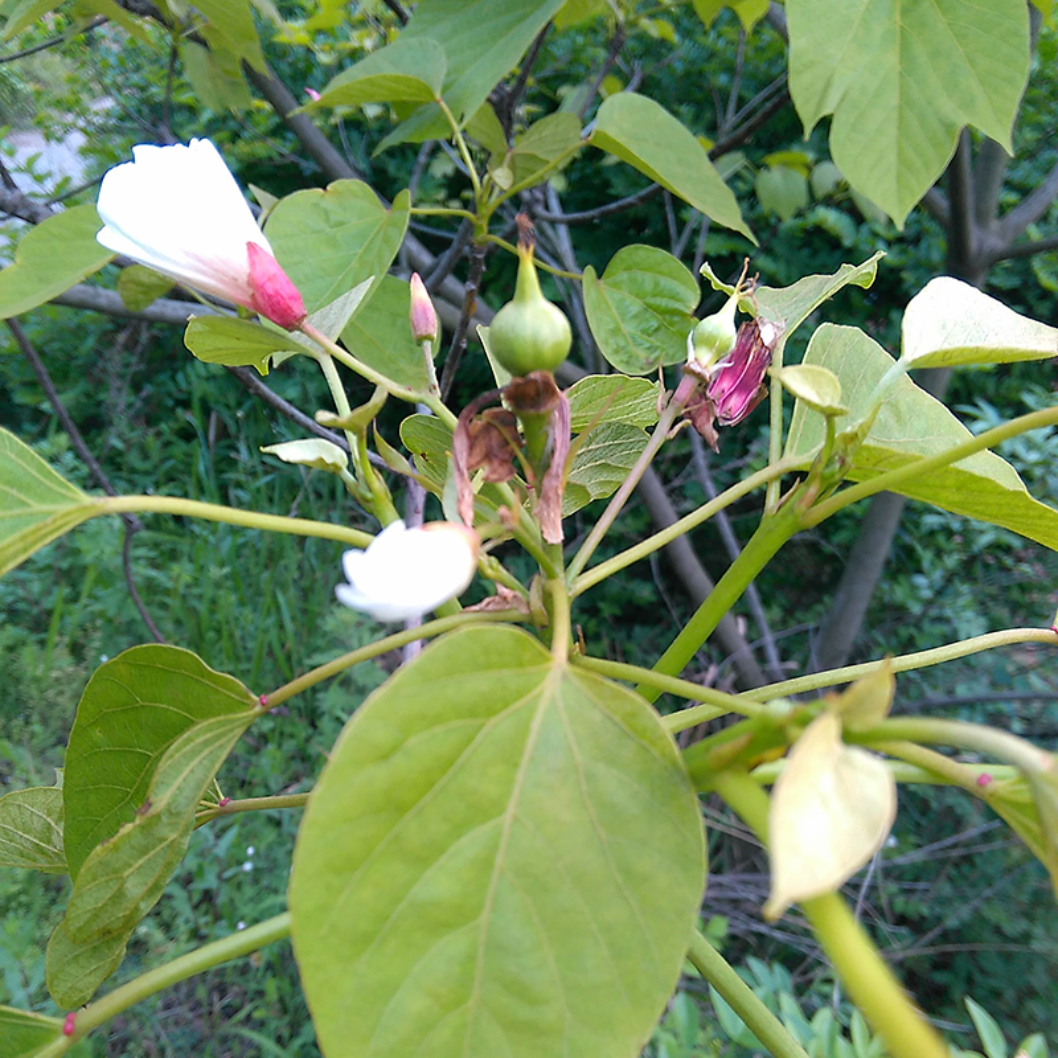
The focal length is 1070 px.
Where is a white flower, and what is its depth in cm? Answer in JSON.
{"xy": [195, 228], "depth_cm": 25.6}
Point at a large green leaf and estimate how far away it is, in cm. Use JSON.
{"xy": [135, 735], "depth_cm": 27.0}
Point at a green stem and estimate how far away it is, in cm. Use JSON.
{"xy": [230, 517], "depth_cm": 23.3}
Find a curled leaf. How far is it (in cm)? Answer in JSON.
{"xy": [825, 816], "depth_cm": 16.4}
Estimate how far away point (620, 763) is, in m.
0.20
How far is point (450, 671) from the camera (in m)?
0.20
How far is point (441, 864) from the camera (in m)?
0.19
